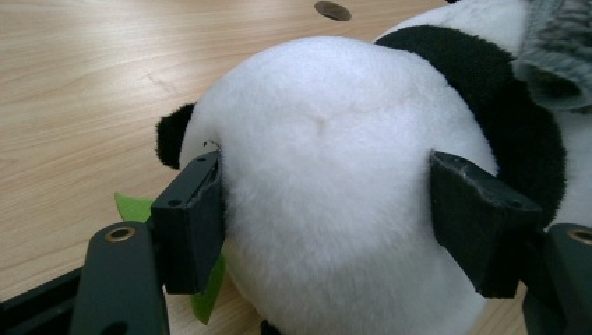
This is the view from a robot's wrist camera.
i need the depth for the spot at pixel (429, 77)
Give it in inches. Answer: Roughly 4.7 in from the viewpoint.
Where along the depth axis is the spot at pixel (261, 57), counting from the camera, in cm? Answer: 11.0 cm or so.
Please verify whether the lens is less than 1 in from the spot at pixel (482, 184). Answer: No.
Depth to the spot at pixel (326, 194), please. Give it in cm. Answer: Estimated at 9.9 cm.
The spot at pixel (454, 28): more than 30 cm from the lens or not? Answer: No.
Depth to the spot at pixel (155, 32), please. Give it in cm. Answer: Roughly 26.9 cm.
